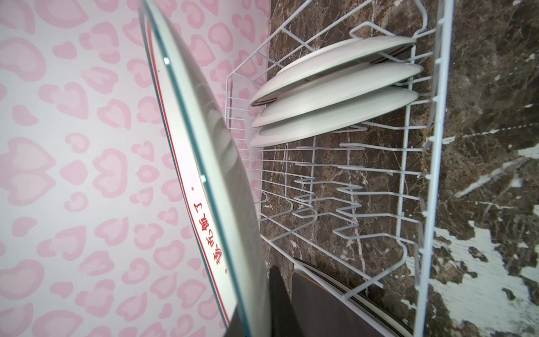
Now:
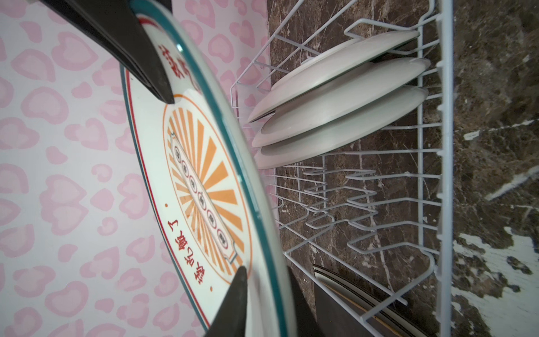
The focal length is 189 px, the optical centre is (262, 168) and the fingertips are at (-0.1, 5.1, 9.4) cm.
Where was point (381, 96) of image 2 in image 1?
[382, 87]
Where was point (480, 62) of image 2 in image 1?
[461, 77]
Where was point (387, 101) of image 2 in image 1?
[382, 95]
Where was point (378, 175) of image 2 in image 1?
[365, 168]
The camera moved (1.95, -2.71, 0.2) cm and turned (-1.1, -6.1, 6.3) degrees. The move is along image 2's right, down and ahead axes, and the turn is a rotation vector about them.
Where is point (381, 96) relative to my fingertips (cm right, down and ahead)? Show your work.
In image 1: (382, 87)
Lens distortion: small
Without the rotation = (382, 87) rotated by (1.1, 6.1, -6.3) degrees = (403, 61)
Disparity in y = 61 - 96 = -35 px
Pixels from centre = 61 - 168 = -107 px
Depth = (focal length · move down - pixels from centre · move ahead) / disparity = (189 · (-2.71) - (-107) · 0.2) / (-35) = (-512.19 - (-21.4)) / (-35) = -490.79 / (-35) = 14.0 cm
Right of the camera ≈ 8.9 cm
Down from the camera ≈ -5.0 cm
From the fingertips = (right, down, depth) - fingertips = (8.9, -5.0, 14.0) - (-0.1, 5.1, 9.4) = (9.0, -10.1, 4.6) cm
Between the fingers? no
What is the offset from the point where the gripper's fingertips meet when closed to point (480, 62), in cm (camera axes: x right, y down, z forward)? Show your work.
In image 1: (461, 77)
Lens distortion: small
Without the rotation = (461, 77) rotated by (1.1, 6.1, -6.3) degrees = (498, 35)
Disparity in y = 35 - 62 = -27 px
Pixels from centre = 35 - 168 = -133 px
Depth = (focal length · move down - pixels from centre · move ahead) / disparity = (189 · (-2.71) - (-133) · 0.2) / (-27) = (-512.19 - (-26.6)) / (-27) = -485.59 / (-27) = 18.0 cm
Right of the camera ≈ 20.9 cm
Down from the camera ≈ -9.4 cm
From the fingertips = (right, down, depth) - fingertips = (20.9, -9.4, 18.0) - (-0.1, 5.1, 9.4) = (21.0, -14.5, 8.6) cm
Between the fingers? no
